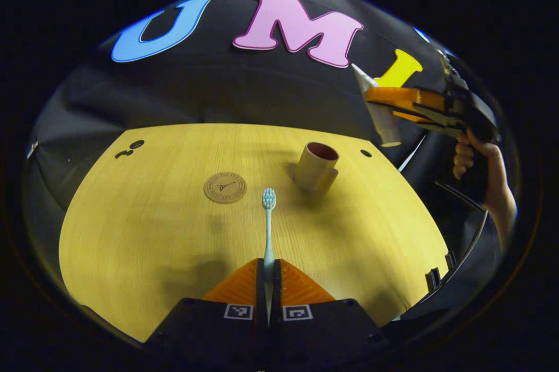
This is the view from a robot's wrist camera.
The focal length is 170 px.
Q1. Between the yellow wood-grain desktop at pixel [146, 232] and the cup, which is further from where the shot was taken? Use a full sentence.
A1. Given the cup and the yellow wood-grain desktop, the farther one from the lens is the cup.

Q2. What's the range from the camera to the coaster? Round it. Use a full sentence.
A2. The distance between the lens and the coaster is 33 centimeters.

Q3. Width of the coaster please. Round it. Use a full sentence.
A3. A grasp on the coaster requires a jaw opening of about 9 centimeters.

